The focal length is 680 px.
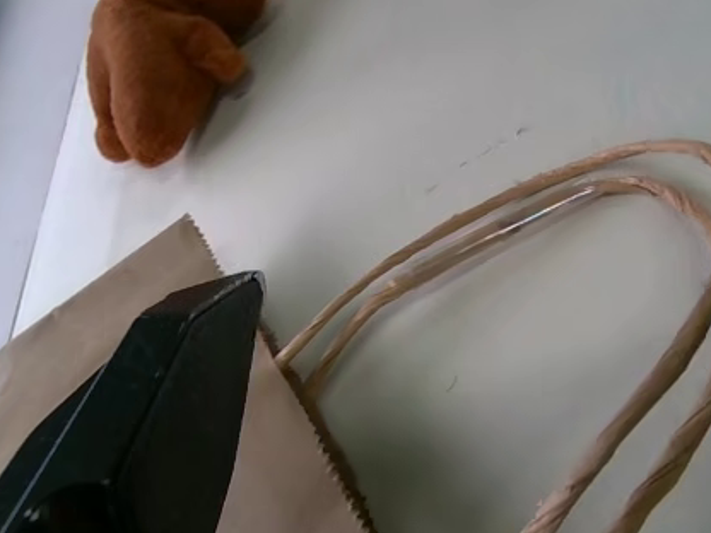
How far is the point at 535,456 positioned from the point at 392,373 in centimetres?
4.1

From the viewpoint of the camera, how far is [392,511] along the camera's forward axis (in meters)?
0.137

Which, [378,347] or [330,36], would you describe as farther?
[330,36]

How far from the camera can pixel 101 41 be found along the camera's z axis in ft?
0.787

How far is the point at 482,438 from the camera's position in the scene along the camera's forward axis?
0.131 meters

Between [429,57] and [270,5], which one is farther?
[270,5]

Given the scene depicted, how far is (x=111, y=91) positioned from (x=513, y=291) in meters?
0.167

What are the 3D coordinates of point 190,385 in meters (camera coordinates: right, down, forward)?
(-0.018, 0.013, 0.077)

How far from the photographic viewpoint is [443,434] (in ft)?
0.452

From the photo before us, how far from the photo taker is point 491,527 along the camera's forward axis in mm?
121

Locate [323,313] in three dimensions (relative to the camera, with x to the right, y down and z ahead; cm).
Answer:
(-0.7, 1.2, 17.0)

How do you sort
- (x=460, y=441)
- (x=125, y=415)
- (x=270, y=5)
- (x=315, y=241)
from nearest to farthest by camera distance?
(x=125, y=415), (x=460, y=441), (x=315, y=241), (x=270, y=5)

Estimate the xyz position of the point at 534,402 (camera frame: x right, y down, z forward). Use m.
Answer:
(0.034, 0.026, 0.128)

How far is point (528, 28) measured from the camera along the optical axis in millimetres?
173

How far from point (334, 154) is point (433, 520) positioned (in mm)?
111

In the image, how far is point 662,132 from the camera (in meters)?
0.134

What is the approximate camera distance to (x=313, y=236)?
190 mm

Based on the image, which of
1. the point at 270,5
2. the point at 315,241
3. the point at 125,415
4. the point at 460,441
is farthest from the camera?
the point at 270,5

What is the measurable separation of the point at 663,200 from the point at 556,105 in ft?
0.131

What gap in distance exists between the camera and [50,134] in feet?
1.118

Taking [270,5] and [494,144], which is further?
[270,5]

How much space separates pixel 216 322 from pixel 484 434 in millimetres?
67

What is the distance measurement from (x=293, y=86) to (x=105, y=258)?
0.094 m
